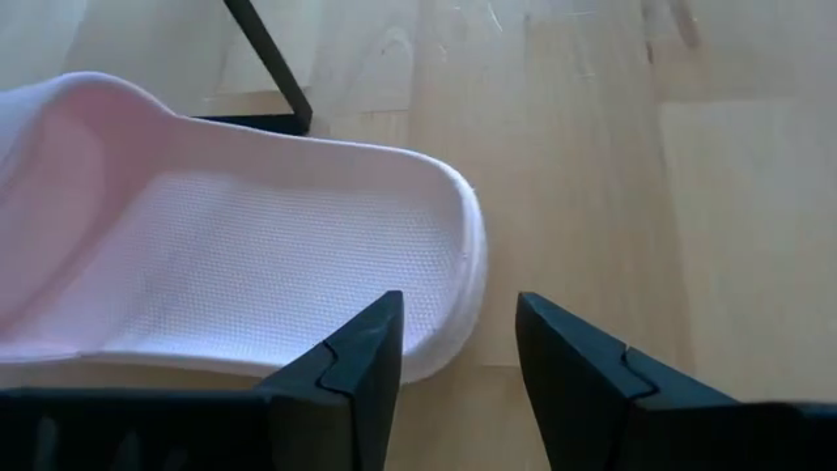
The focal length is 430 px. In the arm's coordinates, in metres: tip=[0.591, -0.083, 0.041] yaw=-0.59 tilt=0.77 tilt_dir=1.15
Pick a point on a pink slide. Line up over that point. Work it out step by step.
Pink slide: at (204, 237)
Going straight down, the gripper lands at: (470, 337)
Gap right in the picture ≈ -0.092 m
Gap up in the picture ≈ 0.035 m
Picture right, in the arm's axes = (cos(yaw), sin(yaw)) = (cos(-0.59), sin(-0.59)) = (0.831, -0.556)
Picture up, in the arm's axes = (-sin(yaw), cos(yaw)) = (0.556, 0.831)
Move = gap right × picture right + gap up × picture up = -0.092 × (0.831, -0.556) + 0.035 × (0.556, 0.831) = (-0.057, 0.080) m
Target = tip + move = (0.591, -0.083) + (-0.057, 0.080) = (0.534, -0.003) m
Distance to move = √((-0.057)² + 0.080²) = 0.098 m
Already lined up (within 0.02 m)? 0.098 ≥ 0.02, so no
